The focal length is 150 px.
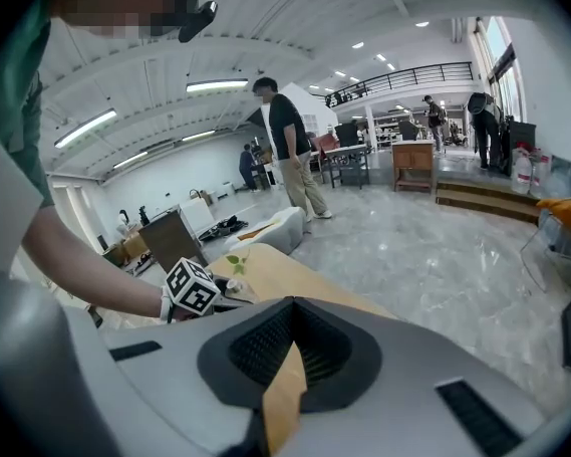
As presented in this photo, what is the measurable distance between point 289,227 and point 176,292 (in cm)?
114.4

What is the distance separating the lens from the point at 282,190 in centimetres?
430.6

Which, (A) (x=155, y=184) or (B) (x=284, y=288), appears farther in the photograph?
(A) (x=155, y=184)

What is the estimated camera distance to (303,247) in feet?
5.20

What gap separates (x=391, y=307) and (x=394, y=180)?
2.15m

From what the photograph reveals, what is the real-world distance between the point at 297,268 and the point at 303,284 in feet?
0.31

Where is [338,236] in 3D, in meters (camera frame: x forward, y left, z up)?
(1.562, -0.569, -0.088)

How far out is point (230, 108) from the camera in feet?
12.75

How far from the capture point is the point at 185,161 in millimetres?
5086

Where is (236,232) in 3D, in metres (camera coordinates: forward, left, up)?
(2.517, 0.834, -0.070)

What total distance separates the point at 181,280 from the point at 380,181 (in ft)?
10.67

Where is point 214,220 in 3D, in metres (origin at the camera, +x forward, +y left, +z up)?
(3.507, 1.729, 0.187)

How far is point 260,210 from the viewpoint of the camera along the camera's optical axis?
3.19m

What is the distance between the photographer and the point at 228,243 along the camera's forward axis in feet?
5.30

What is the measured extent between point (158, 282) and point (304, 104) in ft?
21.52

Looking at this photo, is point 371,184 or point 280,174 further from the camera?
point 280,174

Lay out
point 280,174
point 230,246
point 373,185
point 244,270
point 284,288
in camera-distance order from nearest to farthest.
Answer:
1. point 284,288
2. point 244,270
3. point 230,246
4. point 373,185
5. point 280,174

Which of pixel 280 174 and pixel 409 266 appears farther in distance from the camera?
pixel 280 174

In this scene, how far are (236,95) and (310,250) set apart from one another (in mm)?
4409

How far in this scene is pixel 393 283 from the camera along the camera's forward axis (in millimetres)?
877

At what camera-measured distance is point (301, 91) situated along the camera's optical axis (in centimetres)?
439.4

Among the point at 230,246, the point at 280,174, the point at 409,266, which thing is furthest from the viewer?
the point at 280,174

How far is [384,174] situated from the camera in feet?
8.02
